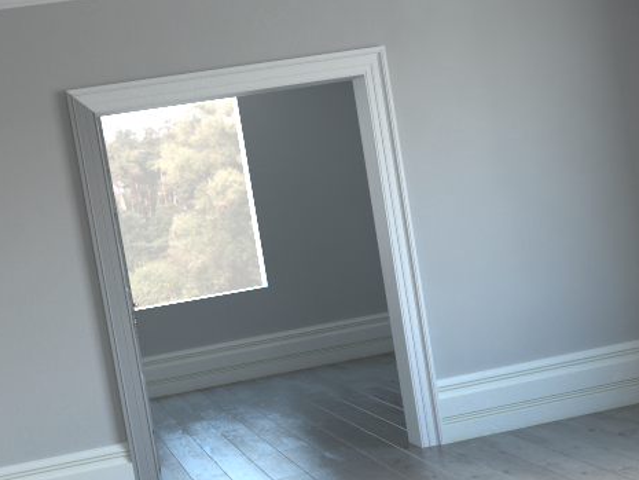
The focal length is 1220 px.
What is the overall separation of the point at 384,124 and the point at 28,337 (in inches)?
87.0

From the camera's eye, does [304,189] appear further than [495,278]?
Yes

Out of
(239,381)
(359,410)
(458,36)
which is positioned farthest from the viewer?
(239,381)

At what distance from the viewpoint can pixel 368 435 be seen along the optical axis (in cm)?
729

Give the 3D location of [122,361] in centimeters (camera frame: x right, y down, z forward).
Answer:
(-103, 63, 631)

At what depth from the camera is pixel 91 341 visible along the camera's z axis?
6.29 meters

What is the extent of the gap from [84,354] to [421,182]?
80.6 inches

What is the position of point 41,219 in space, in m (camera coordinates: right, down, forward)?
(-1.43, -0.11, 6.24)

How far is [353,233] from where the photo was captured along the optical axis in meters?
10.8

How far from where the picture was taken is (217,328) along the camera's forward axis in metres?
10.5

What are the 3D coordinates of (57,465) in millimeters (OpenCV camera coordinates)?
(-1363, 1169, 6226)

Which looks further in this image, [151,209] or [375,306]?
[151,209]

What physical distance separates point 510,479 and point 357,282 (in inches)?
205

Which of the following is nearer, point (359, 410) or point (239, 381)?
point (359, 410)

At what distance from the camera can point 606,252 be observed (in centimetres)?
701

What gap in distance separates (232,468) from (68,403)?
45.8 inches

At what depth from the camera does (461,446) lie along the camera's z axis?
660cm

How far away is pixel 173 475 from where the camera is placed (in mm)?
7020

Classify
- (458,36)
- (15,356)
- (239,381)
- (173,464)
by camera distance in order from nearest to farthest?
(15,356)
(458,36)
(173,464)
(239,381)

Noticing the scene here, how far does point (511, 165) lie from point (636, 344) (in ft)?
4.16

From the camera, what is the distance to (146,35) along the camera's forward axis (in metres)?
6.38

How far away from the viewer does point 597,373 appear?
22.8ft

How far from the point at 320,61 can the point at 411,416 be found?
2.01 meters
